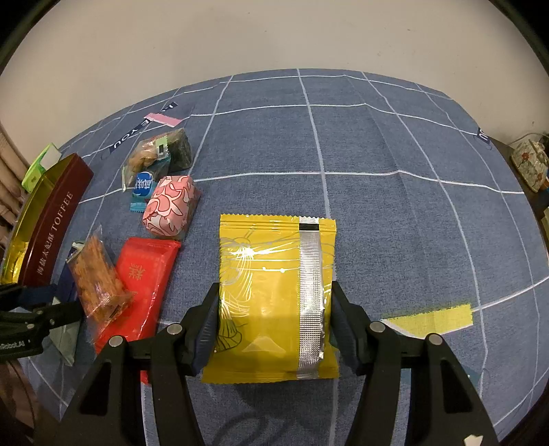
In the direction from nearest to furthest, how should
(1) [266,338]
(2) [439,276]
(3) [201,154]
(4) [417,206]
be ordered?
(1) [266,338] → (2) [439,276] → (4) [417,206] → (3) [201,154]

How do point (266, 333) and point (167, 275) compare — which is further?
point (167, 275)

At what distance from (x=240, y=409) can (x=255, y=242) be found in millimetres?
102

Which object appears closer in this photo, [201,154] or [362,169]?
[362,169]

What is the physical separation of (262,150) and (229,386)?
7.65 inches

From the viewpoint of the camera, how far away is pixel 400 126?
0.659 ft

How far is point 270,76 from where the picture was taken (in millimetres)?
299

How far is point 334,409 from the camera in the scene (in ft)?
0.281

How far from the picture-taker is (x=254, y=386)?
98 mm

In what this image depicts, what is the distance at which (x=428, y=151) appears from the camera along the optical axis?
0.178 meters

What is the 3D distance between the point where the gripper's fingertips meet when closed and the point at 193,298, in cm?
5.5

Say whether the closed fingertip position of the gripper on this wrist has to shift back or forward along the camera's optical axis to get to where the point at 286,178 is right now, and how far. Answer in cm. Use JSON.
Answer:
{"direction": "forward", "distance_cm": 4.2}

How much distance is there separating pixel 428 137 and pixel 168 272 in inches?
12.17

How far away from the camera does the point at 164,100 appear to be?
31.7cm

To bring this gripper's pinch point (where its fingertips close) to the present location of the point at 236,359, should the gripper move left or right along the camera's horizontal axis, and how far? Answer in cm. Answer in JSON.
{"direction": "left", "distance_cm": 1.9}

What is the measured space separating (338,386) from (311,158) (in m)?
0.178

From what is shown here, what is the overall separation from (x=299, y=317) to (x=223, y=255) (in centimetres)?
5.4

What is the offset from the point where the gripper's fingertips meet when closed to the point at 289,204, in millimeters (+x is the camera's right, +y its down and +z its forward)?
(11, -58, 29)

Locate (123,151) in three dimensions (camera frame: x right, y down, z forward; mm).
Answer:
(-225, -123, 240)

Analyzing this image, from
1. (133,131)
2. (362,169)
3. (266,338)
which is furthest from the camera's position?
(133,131)

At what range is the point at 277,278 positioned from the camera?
0.355ft

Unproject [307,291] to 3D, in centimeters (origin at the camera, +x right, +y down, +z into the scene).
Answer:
(1.8, 3.0, 10.4)

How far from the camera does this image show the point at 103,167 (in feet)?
0.763

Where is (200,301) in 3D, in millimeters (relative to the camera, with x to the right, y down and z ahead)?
(-48, 44, 128)

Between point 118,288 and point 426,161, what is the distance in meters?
0.293

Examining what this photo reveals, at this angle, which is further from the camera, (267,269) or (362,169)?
(362,169)

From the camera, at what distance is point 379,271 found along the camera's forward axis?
0.410 ft
